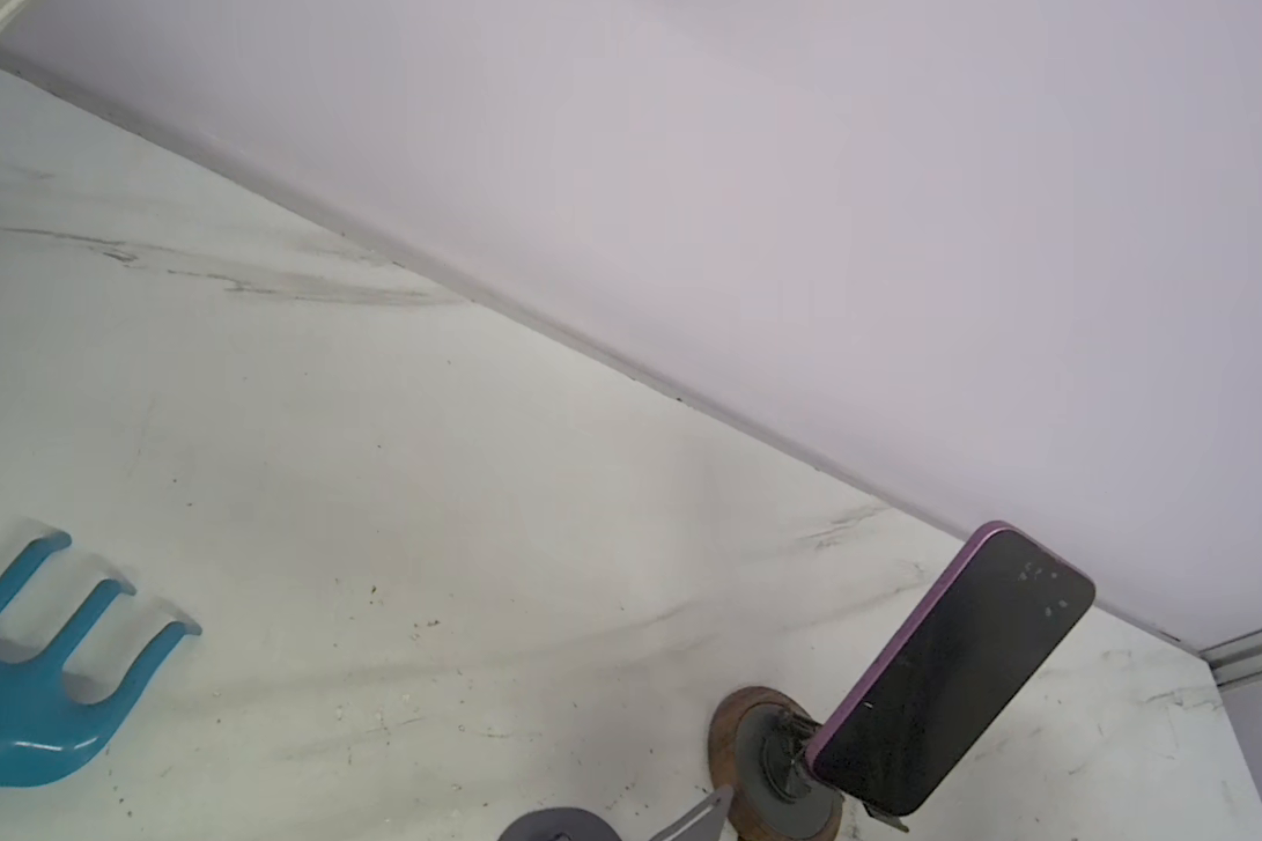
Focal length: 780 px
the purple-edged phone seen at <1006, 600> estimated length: 5.7 inches
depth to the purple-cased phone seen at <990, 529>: 13.9 inches
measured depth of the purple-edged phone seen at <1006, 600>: 14.3 inches
